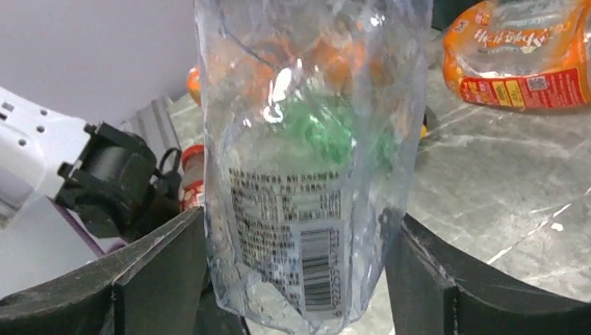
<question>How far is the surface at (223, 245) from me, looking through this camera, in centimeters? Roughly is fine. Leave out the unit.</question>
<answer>13</answer>
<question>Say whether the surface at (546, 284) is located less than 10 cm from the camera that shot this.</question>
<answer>No</answer>
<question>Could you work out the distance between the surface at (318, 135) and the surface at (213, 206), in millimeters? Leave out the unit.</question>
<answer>39</answer>
